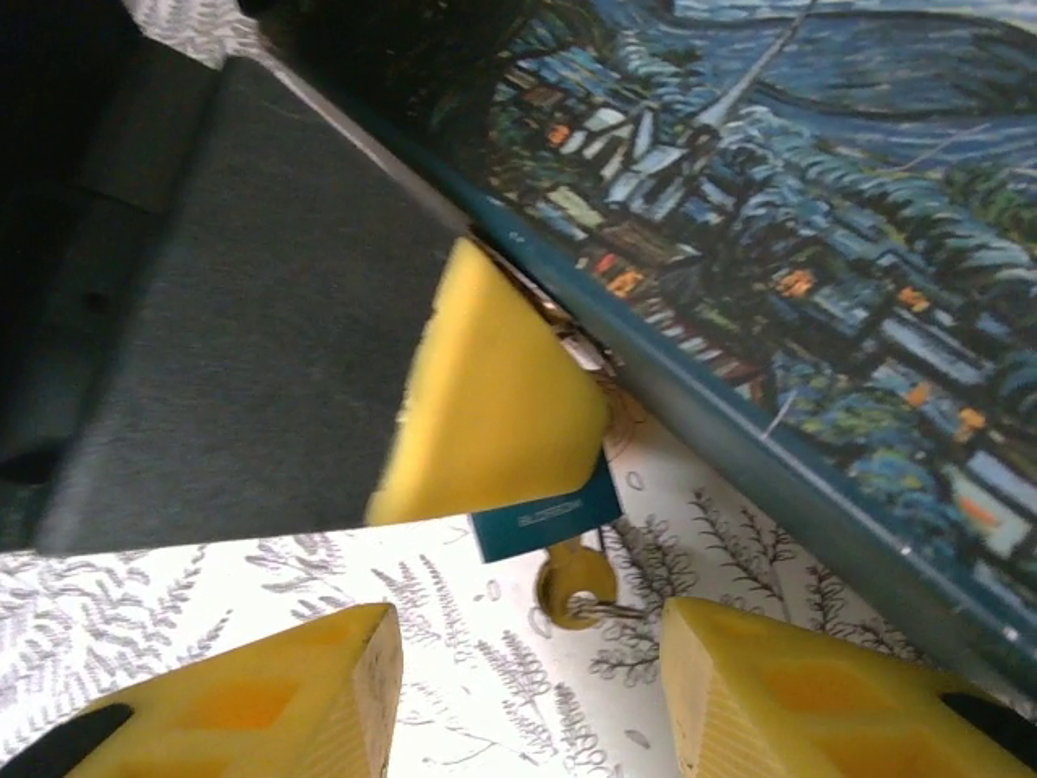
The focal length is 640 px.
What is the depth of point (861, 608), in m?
0.116
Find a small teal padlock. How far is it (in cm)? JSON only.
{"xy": [543, 516], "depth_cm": 9.9}
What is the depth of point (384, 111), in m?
0.098
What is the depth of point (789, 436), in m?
0.062
